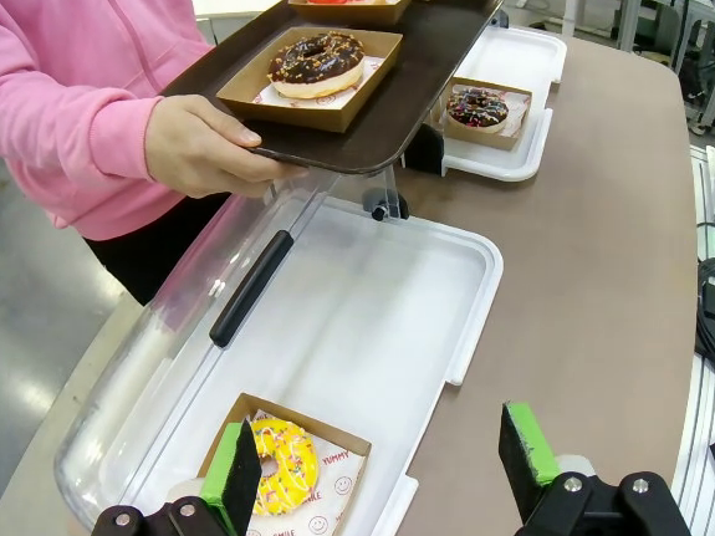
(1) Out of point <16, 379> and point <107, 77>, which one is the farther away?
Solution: Point <16, 379>.
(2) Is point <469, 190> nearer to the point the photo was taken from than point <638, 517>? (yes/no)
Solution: No.
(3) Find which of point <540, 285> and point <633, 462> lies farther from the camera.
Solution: Point <540, 285>.
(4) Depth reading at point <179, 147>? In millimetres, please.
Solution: 335 mm.
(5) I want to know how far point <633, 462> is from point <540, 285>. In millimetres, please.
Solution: 226 mm.
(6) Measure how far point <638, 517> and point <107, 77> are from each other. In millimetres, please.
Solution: 633 mm.
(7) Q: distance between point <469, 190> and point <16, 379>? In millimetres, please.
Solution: 2065 mm.
